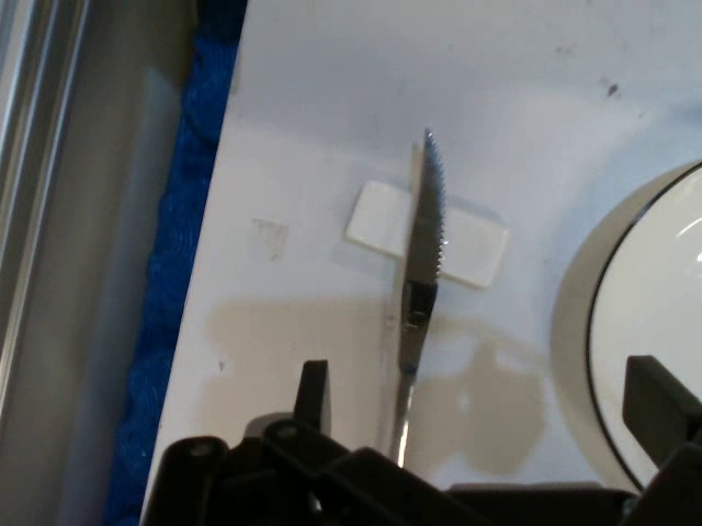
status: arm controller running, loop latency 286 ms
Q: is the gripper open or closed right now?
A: it's open
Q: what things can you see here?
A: there's a serrated knife, a small white block, part of a white plate with a dark rim, a white tabletop, some blue material and the black gripper.
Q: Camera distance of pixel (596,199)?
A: Approximately 12.4 inches.
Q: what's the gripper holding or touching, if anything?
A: nothing that i can see
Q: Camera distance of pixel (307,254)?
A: Estimated at 13.5 inches.
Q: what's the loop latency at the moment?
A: the loop latency is 286 ms.
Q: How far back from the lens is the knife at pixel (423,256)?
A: The depth is 12.4 inches.
